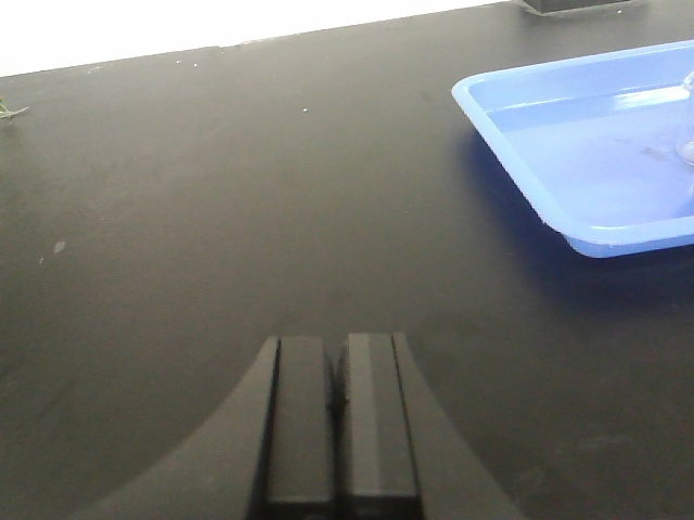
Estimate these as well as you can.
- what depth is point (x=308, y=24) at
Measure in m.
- 0.777 m
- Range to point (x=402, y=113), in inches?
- 20.3 in
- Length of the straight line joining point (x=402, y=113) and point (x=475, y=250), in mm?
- 221 mm
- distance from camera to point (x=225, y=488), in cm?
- 6.8 cm
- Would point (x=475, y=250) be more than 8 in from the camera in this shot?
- Yes
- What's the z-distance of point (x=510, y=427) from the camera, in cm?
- 23.8 cm
